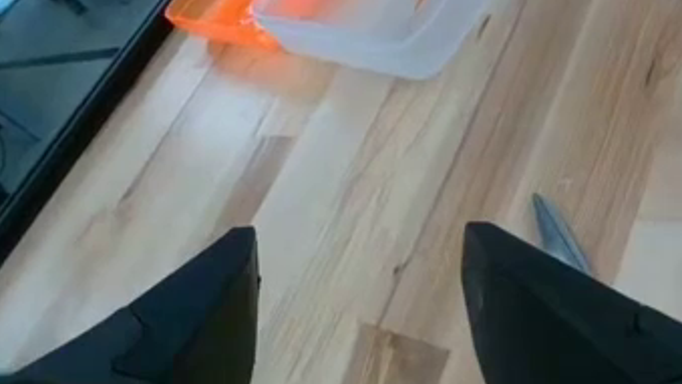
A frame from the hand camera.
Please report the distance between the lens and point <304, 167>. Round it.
I'd say 13 inches.

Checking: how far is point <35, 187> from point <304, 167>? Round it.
Approximately 10 inches.

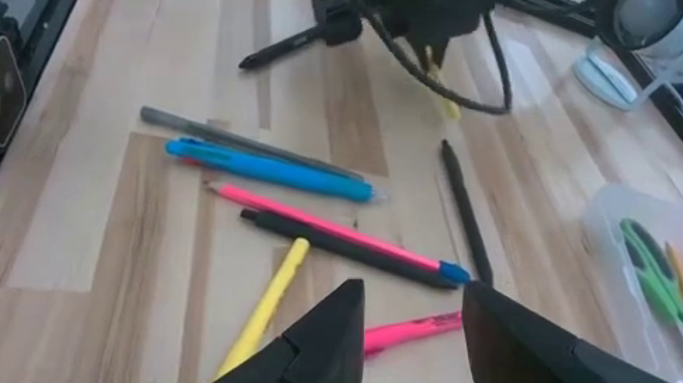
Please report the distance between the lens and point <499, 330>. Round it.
I'd say 3 inches.

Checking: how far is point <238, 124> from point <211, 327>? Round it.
Approximately 6 inches.

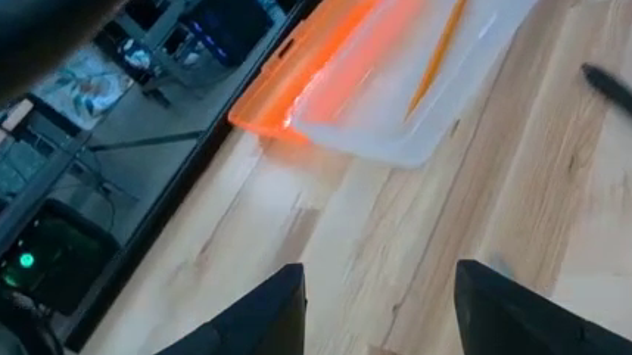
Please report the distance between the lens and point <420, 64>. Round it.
I'd say 15 inches.

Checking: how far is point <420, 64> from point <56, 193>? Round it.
Approximately 123 inches.

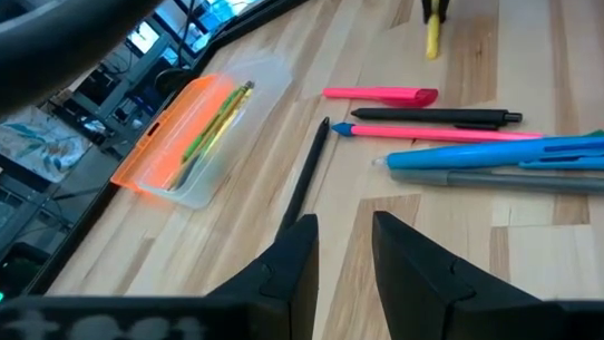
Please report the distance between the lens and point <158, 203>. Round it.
I'd say 19 inches.

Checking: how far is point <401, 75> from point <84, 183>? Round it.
Approximately 157 inches.

